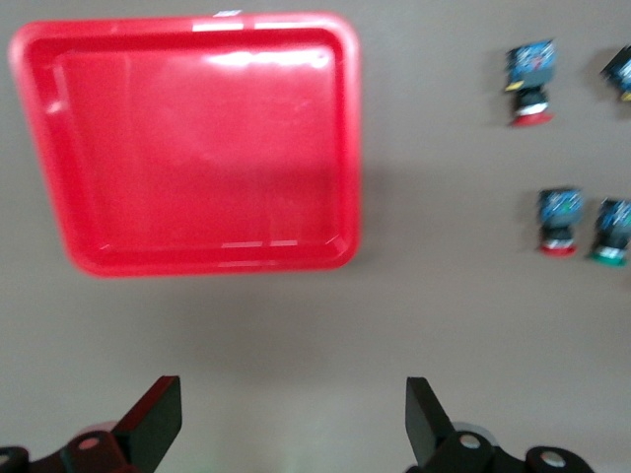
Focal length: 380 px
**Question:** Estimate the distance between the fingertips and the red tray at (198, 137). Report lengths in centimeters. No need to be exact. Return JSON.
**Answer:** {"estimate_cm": 33}

